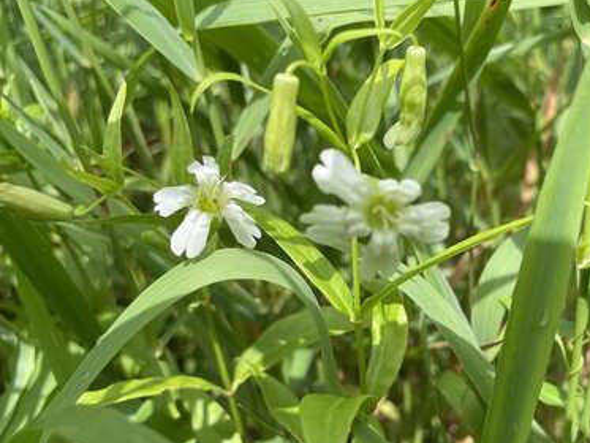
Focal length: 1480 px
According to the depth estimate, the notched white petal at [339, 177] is 23.1cm from the camera.
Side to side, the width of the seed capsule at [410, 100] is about 0.4cm.
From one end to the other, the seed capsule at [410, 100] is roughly 1.7cm.
